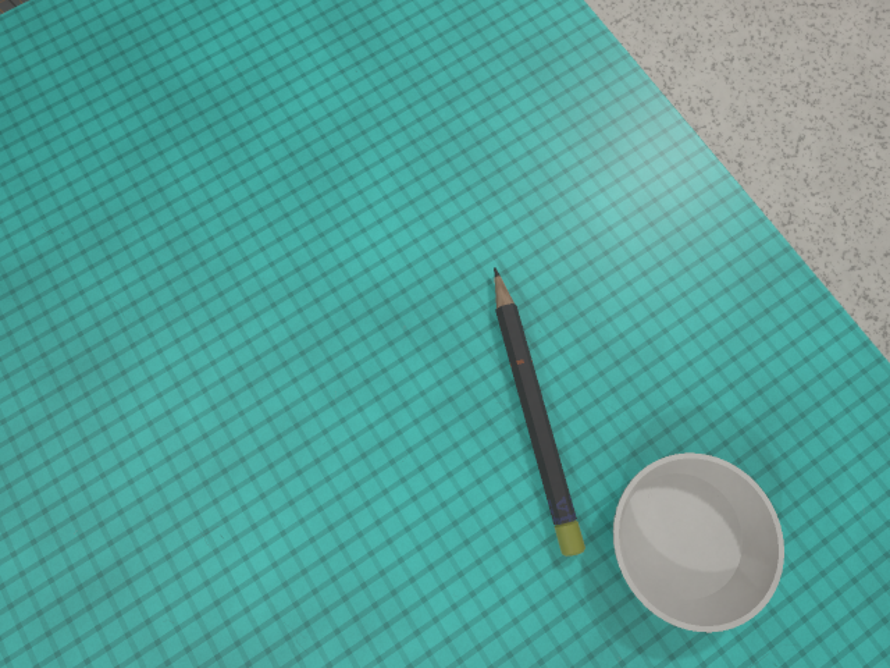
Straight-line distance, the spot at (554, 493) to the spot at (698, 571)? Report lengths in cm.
7
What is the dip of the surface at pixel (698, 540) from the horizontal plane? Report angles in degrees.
0
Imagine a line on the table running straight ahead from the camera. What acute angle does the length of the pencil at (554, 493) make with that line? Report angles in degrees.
12
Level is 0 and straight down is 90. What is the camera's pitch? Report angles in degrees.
77
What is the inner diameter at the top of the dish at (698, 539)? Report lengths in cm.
6
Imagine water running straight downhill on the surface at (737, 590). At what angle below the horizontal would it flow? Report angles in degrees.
66
